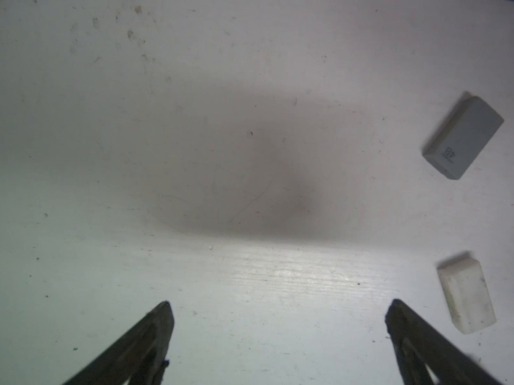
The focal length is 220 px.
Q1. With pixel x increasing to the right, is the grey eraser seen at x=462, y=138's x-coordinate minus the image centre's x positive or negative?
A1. Positive

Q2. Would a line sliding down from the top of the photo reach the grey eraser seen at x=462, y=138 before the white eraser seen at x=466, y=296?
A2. Yes

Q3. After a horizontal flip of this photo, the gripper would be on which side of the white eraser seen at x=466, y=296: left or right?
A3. Right

